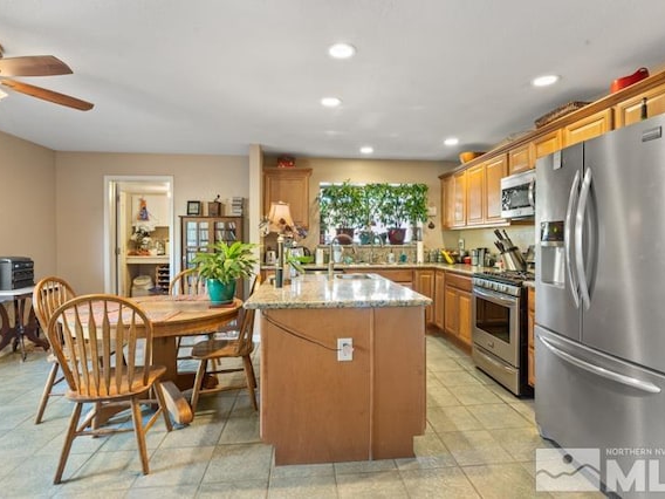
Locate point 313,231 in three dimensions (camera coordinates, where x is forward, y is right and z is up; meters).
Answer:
(5.26, -0.27, 0.26)

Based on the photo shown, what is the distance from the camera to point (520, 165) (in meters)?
3.41

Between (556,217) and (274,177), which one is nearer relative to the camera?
(556,217)

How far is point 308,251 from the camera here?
205 inches

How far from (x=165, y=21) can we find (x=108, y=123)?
224 cm

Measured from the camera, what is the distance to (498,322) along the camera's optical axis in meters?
3.09

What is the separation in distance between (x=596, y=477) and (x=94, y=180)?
5.90m

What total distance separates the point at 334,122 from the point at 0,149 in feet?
11.8

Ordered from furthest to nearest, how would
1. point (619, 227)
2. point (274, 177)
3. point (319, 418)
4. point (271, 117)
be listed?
point (274, 177), point (271, 117), point (319, 418), point (619, 227)

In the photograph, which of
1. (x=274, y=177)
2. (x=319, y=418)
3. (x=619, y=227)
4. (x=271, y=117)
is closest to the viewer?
(x=619, y=227)

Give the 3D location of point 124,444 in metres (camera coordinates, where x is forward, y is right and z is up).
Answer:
(2.24, -1.25, -1.17)

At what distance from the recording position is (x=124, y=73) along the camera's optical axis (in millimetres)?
2590

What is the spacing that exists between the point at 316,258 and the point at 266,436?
3.18 m

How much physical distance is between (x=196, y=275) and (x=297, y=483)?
2.42 metres

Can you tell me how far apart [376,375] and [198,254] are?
4.74 feet

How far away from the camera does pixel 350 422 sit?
2006 mm

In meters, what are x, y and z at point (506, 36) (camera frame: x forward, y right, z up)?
(2.07, 1.00, 1.22)

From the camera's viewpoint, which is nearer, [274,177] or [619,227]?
[619,227]

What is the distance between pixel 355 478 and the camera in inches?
73.8

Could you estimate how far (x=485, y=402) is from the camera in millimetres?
2766

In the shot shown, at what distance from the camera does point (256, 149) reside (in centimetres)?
450

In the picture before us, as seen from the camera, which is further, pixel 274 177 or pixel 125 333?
pixel 274 177

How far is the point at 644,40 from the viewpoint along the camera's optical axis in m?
2.06
